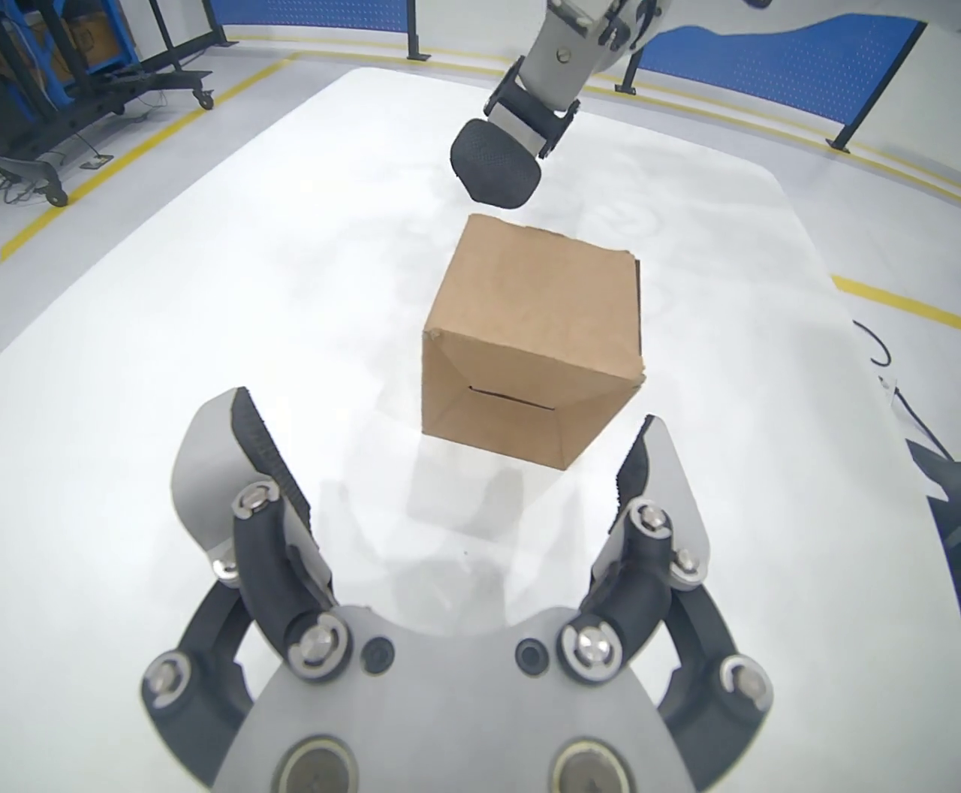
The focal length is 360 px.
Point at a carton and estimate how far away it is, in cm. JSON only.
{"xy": [530, 342], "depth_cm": 13.0}
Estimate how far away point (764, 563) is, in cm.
17.4
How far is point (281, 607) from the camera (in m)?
0.06
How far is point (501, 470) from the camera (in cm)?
18.8
